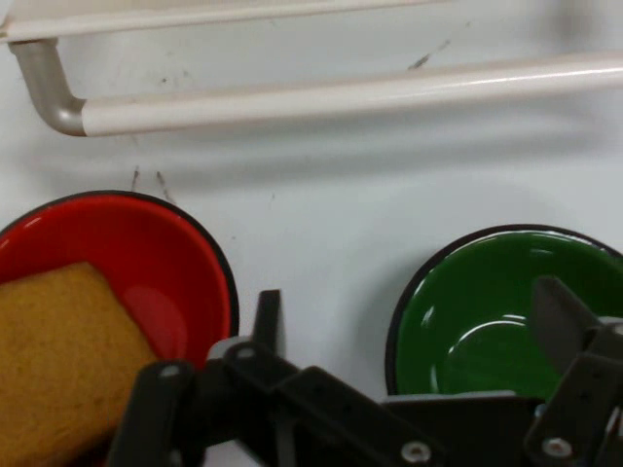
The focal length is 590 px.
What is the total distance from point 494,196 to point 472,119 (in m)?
0.056

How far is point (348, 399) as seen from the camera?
0.109 meters

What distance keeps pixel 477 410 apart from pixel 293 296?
0.239 metres

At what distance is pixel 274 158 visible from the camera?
15.12 inches

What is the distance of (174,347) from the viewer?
336 mm

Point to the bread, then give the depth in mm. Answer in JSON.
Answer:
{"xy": [54, 359], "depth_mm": 300}

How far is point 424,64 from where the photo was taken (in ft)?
1.342

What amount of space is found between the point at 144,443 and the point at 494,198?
0.306 m

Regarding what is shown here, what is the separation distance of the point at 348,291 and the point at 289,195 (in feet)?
0.240

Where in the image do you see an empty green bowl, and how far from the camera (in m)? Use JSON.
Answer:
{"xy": [487, 321], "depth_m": 0.328}

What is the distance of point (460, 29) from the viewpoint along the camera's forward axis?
41.9 cm

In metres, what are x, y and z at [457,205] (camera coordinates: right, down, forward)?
(0.090, -0.017, 0.368)

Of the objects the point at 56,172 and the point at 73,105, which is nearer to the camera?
the point at 73,105

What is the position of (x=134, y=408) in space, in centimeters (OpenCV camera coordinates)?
(-3.5, 3.4, 11.6)

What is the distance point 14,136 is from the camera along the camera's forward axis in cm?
39.4

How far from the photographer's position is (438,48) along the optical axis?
0.414 meters

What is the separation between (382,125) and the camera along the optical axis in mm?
390

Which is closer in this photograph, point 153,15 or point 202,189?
point 153,15
